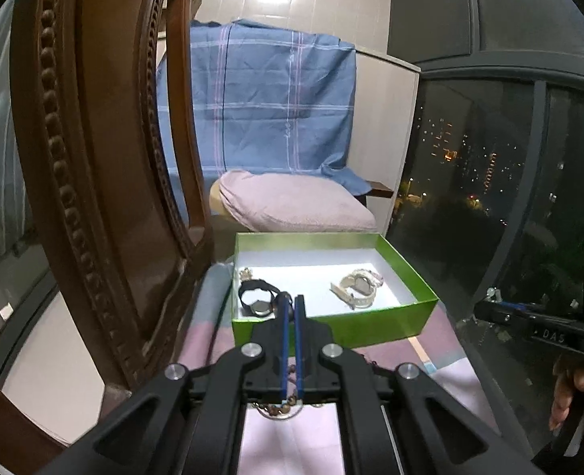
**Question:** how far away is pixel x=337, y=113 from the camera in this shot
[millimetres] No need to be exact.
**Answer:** 1000 millimeters

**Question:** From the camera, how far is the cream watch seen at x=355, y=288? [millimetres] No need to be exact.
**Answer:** 411 millimeters

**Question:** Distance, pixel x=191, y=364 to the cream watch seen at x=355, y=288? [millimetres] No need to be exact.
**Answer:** 293 millimeters

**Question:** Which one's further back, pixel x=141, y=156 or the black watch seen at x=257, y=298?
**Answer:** the black watch seen at x=257, y=298

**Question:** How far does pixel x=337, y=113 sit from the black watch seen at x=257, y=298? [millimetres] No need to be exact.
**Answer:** 939 millimeters

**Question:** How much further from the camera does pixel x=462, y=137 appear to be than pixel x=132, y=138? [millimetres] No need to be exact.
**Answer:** 639 millimeters

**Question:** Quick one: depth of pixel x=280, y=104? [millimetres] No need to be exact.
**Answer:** 967 millimeters

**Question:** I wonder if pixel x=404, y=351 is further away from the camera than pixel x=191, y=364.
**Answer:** yes

